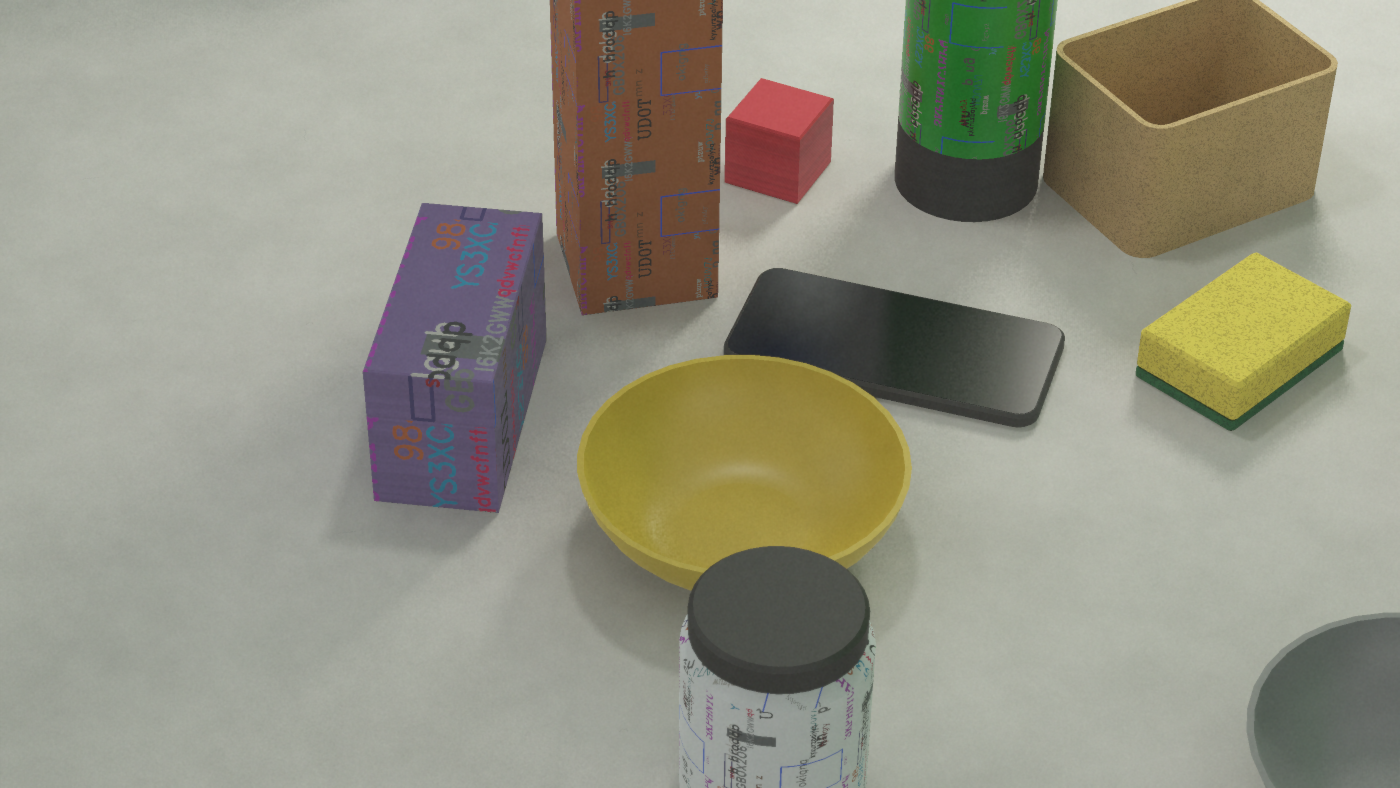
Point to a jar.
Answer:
(776,674)

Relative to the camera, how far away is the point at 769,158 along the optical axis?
147.0 centimetres

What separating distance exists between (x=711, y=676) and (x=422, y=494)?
24.7 cm

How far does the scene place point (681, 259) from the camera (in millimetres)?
1398

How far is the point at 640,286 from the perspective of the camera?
140.4 cm

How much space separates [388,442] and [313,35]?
1.317 feet

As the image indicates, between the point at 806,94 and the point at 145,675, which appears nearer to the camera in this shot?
the point at 145,675

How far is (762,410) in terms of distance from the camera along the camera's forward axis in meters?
1.32

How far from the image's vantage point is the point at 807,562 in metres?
1.12

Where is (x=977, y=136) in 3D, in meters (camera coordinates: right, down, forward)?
(0.141, -0.131, 1.436)

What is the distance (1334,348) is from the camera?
138.5 centimetres

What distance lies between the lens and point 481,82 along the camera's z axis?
156.5cm

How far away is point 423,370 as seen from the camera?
1.25m

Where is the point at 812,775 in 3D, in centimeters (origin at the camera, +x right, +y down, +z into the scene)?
(4.4, 15.0, 111.2)

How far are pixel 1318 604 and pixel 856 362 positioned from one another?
9.96 inches

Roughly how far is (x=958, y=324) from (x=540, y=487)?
0.756 feet

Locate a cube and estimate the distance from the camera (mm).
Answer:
(778,140), 1460 mm

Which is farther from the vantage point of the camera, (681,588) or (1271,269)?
(1271,269)
